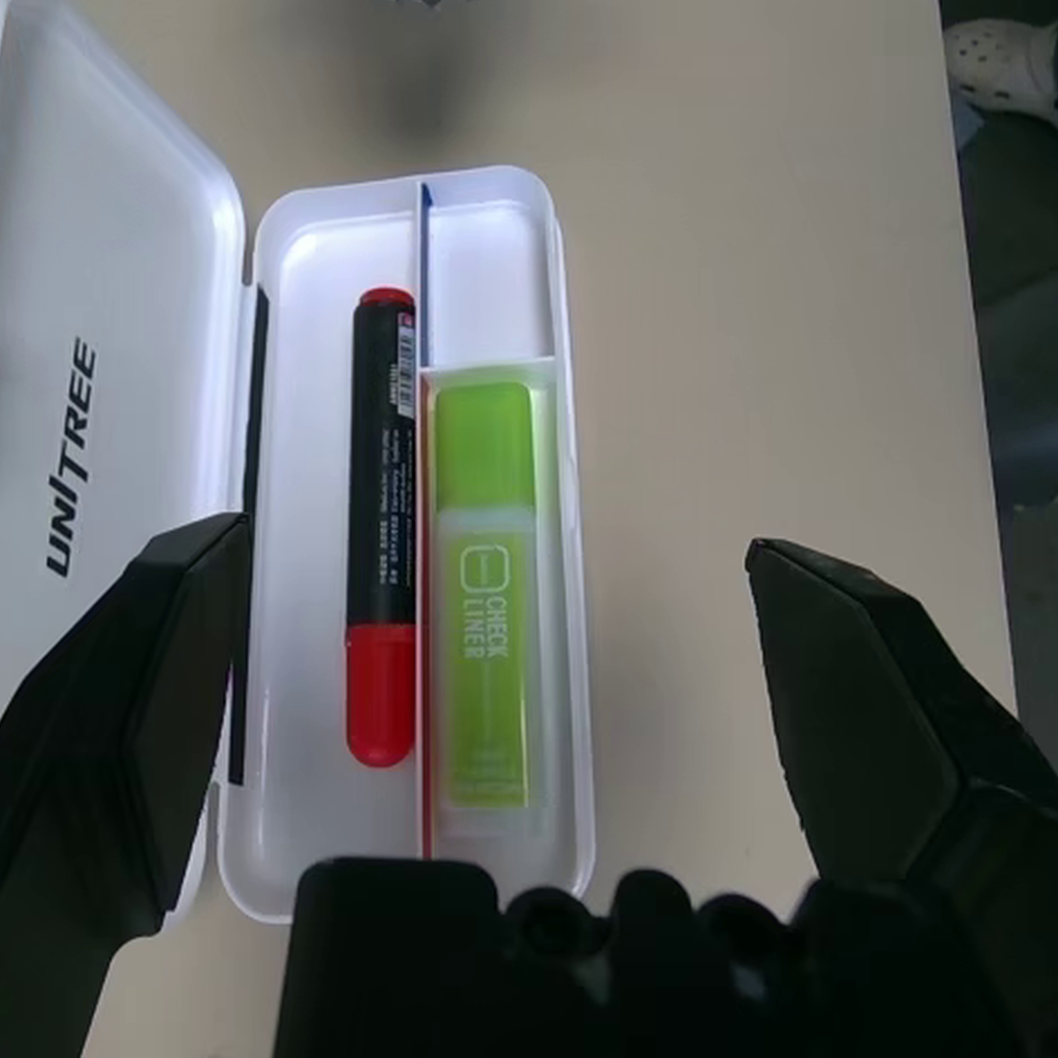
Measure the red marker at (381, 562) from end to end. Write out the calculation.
Real size ≈ 12.3 cm
Endpoints: (381, 289), (381, 766)
Size in the image = 766 - 289 = 477 px
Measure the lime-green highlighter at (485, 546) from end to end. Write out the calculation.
Real size ≈ 11.1 cm
Endpoints: (485, 383), (485, 835)
Size in the image = 835 - 383 = 452 px
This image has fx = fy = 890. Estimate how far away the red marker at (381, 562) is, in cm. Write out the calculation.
Depth = focal length * real size / size in the image = 890 * 12.3 / 477 = 22.9 cm
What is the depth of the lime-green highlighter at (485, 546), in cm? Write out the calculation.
Depth = focal length * real size / size in the image = 890 * 11.1 / 452 = 21.9 cm
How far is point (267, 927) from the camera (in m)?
0.209
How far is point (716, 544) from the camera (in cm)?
21.8
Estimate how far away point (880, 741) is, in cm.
8.4
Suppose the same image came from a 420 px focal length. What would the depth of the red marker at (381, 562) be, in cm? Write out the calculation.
Depth = focal length * real size / size in the image = 420 * 12.3 / 477 = 10.8 cm
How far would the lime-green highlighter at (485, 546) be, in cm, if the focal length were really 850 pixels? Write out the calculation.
Depth = focal length * real size / size in the image = 850 * 11.1 / 452 = 20.9 cm
